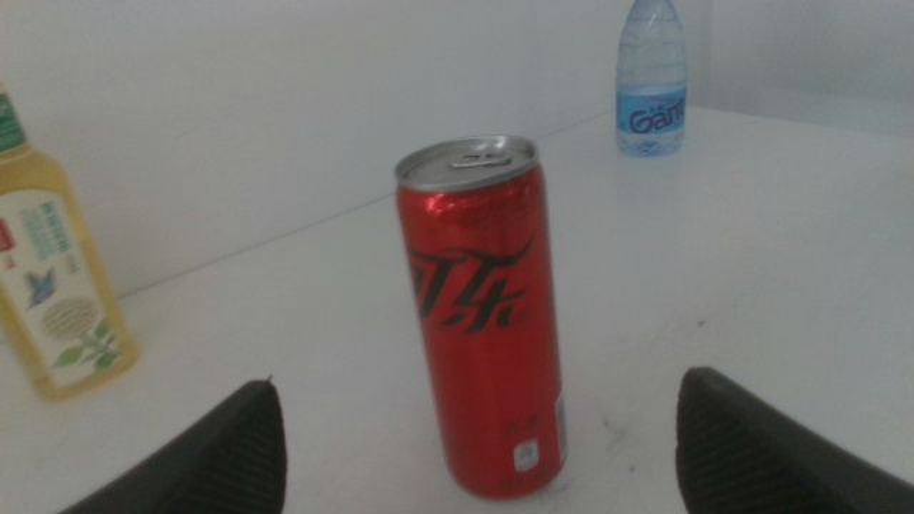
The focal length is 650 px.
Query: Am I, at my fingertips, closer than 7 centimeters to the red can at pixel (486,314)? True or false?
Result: false
